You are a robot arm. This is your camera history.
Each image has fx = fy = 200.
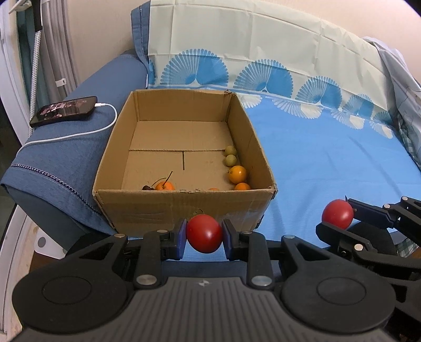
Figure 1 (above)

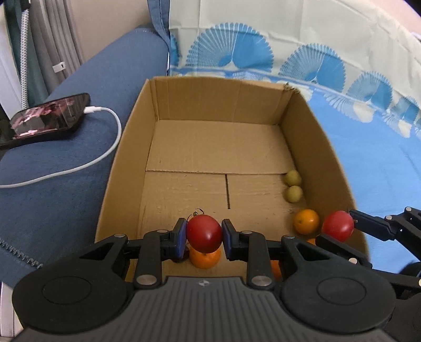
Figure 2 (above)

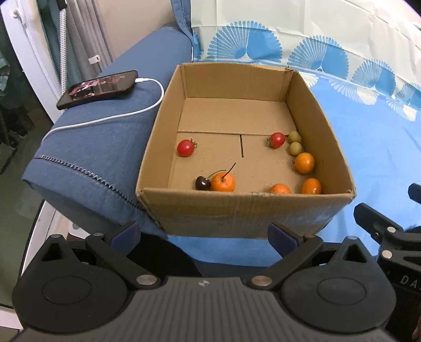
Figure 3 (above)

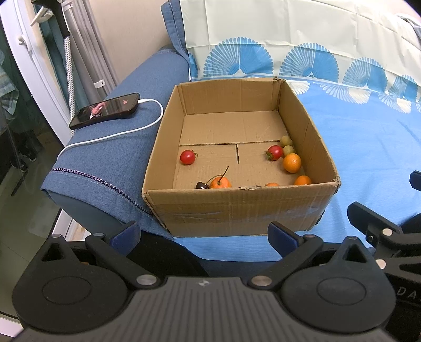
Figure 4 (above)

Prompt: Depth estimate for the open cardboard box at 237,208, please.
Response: About 27.1 cm

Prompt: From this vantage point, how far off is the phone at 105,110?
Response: About 34.8 cm

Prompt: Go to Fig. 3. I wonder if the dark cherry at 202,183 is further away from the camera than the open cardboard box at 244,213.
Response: Yes

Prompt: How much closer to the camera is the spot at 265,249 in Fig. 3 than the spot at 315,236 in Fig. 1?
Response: 6.6 cm

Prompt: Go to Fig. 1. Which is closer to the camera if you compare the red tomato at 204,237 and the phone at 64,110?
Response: The red tomato

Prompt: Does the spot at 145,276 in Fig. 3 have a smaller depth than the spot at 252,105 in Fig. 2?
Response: Yes

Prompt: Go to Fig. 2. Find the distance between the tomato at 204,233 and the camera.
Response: About 12.6 cm

